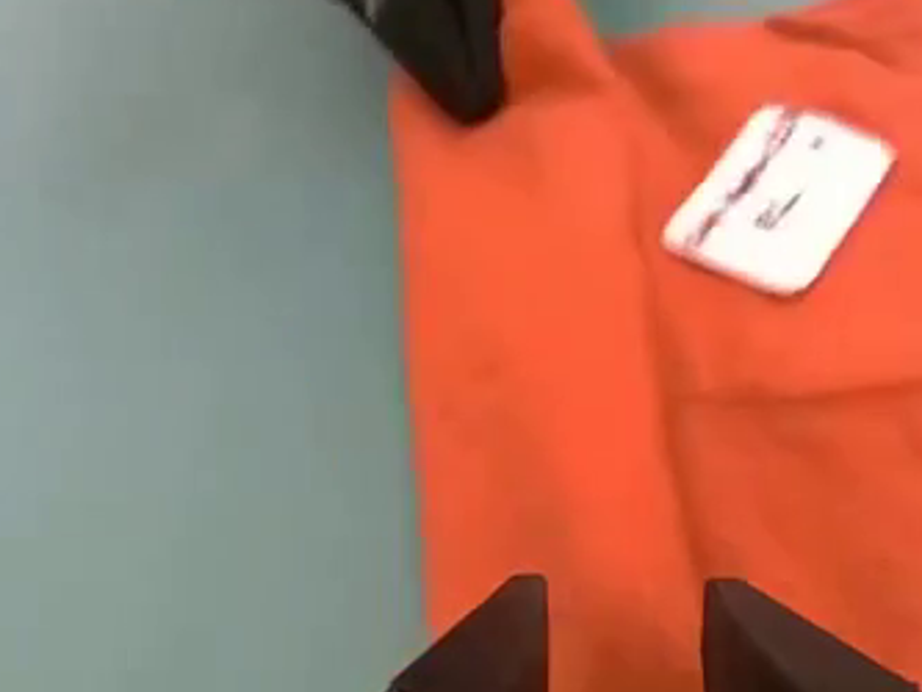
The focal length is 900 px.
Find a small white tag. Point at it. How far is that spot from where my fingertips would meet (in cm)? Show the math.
Where the fingertips would meet: at (620, 616), depth: about 10.9 cm
Small white tag: at (762, 222), depth: about 23.1 cm
Ahead = object depth - fingertip depth = 23.1 - 10.9 = 12.2 cm
Right of the fingertips: about 4.8 cm
Down from the fingertips: about -8.0 cm
Straight-line distance = sqrt(ahead^2 + right^2 + down^2) = sqrt(12.2^2 + 4.8^2 + (-8.0)^2) = 15.4 cm
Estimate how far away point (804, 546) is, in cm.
19.4
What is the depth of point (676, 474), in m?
0.20
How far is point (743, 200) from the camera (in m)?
0.23
